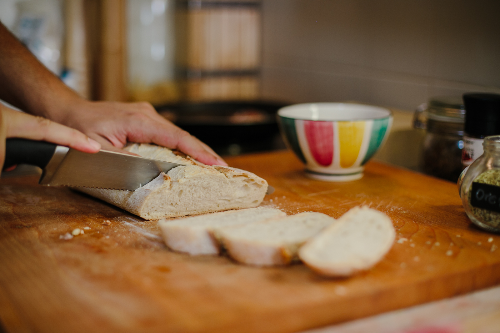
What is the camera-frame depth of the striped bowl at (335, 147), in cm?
115.6
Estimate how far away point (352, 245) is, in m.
0.943
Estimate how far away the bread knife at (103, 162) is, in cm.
104.7
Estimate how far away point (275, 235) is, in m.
0.962
